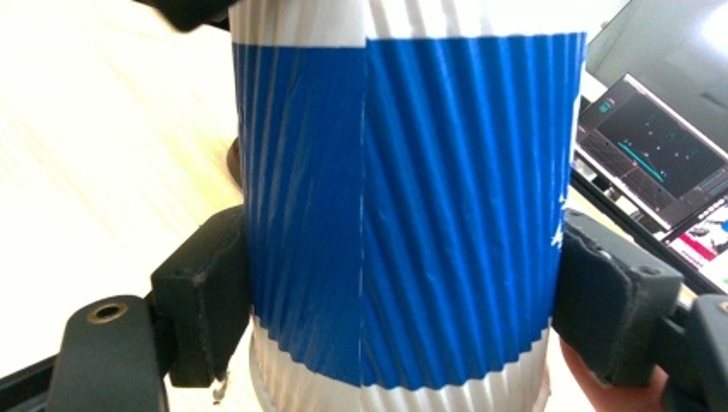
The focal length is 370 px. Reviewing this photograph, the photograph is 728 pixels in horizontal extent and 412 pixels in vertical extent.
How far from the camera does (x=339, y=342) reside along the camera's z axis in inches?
2.31

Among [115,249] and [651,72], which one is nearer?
[115,249]

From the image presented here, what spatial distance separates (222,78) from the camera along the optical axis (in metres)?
0.40

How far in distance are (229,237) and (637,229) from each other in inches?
47.09

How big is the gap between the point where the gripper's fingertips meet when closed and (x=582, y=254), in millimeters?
52

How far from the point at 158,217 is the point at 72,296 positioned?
66mm

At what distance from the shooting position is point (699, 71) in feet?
11.40

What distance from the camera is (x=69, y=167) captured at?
7.76 inches

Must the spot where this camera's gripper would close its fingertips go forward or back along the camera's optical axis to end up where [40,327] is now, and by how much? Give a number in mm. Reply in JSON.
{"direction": "forward", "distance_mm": 25}

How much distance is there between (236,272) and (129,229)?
0.15m

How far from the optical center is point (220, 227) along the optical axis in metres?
0.08

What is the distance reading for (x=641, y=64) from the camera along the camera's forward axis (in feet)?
12.05

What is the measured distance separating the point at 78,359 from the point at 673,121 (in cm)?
196.8

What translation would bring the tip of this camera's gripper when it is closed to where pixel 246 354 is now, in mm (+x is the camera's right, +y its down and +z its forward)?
(-65, 65, 67)

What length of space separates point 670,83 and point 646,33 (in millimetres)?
537

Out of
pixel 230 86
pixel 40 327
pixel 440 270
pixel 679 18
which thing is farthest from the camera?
pixel 679 18

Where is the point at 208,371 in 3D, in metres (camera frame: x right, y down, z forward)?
(-0.028, 0.031, 0.068)

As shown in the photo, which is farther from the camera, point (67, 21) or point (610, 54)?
point (610, 54)

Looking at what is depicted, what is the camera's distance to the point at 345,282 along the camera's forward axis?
5.5 centimetres

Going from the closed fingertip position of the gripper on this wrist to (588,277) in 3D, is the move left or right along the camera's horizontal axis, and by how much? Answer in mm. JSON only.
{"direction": "right", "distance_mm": 35}

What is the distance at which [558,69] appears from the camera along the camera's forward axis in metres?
0.05

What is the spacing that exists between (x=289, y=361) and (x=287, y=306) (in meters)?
0.01

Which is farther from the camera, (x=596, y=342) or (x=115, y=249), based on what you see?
(x=115, y=249)

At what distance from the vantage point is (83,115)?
0.761 feet

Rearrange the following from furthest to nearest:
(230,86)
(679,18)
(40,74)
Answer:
(679,18)
(230,86)
(40,74)

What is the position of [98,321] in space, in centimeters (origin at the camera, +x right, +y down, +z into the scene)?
(-4.3, 1.9, 6.0)

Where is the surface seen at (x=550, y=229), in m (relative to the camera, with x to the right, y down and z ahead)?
(0.031, 0.004, 0.062)
